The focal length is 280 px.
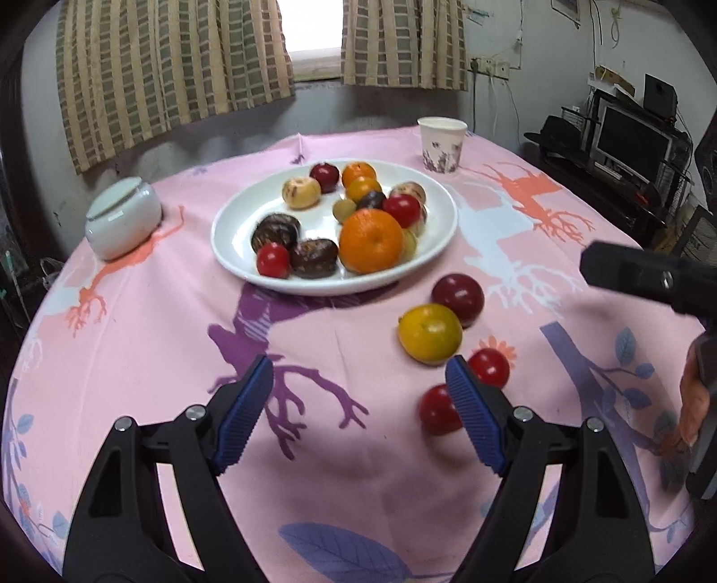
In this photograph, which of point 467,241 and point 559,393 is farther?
point 467,241

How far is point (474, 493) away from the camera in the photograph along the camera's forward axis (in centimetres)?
11.0

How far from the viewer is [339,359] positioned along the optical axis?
7.05 inches

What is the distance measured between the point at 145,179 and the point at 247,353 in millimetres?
1068

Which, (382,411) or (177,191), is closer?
(382,411)

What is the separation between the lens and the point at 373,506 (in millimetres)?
111

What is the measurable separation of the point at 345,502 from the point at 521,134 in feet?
4.877

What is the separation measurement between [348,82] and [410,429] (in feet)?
2.981

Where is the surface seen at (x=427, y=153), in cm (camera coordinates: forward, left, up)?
(36.1, -10.1, 19.1)

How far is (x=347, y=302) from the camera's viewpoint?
216mm

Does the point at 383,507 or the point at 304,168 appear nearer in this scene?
the point at 383,507

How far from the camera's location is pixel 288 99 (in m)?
0.785

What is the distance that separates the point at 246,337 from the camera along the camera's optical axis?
18.9cm

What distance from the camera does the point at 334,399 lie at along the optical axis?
15.8 cm

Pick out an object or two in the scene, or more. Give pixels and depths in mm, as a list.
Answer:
- cloth (148, 359): 175 mm

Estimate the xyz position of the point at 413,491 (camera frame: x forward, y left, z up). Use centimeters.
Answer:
(11.6, -3.0, -11.2)

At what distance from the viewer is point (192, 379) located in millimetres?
167

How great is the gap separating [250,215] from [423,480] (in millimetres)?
310
